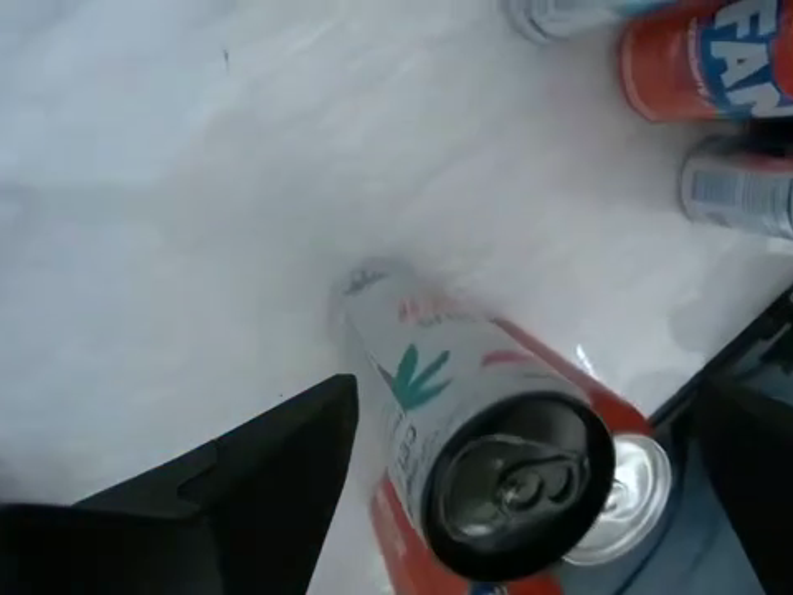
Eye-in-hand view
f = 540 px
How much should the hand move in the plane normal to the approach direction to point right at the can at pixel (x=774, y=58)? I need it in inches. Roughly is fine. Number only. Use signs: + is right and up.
4, 3
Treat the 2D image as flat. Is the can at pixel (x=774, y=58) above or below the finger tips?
above
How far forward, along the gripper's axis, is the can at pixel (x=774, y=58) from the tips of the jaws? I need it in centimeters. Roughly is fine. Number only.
12
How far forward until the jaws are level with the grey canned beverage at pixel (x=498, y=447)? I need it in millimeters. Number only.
15
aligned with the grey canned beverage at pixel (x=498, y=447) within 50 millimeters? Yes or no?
yes
